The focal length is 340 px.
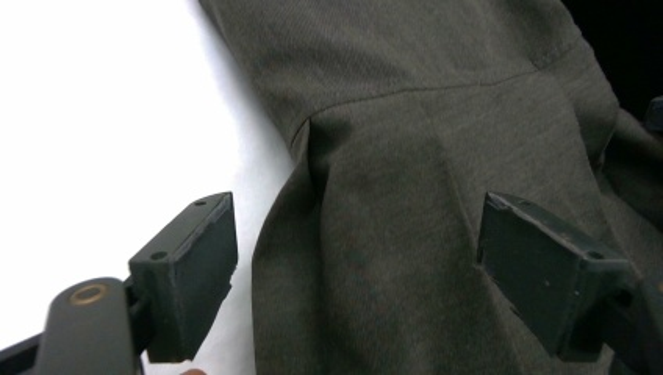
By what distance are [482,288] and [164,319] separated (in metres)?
0.12

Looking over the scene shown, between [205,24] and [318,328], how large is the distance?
0.18m

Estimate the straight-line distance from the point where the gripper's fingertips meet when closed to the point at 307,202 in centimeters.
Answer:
4.6

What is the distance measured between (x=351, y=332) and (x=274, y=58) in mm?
132

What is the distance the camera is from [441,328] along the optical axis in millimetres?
137

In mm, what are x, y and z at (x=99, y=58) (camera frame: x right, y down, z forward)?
(-114, -64, 166)

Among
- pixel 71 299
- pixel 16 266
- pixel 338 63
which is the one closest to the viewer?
pixel 71 299

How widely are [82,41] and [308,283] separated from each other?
0.16m

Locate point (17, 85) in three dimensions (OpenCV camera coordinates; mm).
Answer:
(-135, -44, 146)

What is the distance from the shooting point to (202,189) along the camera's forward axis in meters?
0.16

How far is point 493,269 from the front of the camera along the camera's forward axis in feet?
0.32

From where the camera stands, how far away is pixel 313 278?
143 mm

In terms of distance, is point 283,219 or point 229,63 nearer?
point 283,219

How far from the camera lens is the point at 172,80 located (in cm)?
17.9

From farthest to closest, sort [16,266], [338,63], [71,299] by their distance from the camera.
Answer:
1. [338,63]
2. [16,266]
3. [71,299]

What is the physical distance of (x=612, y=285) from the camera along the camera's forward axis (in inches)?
2.61

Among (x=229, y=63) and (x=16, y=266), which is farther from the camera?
(x=229, y=63)

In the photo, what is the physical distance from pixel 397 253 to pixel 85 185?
13.6cm

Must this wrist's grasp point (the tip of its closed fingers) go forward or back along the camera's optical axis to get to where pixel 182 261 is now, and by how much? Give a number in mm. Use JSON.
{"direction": "back", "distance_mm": 44}

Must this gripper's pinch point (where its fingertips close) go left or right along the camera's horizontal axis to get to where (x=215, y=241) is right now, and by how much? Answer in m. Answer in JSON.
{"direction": "left", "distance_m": 0.040}

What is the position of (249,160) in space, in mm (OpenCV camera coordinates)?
(-43, -14, 180)

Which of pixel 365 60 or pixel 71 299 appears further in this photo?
pixel 365 60

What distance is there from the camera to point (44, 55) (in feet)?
0.51

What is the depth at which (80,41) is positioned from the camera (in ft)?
0.54

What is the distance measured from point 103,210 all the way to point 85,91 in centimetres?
6.0

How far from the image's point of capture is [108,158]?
150 millimetres

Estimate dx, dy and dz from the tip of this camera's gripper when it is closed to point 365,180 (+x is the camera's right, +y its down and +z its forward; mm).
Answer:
(5, -10, 42)
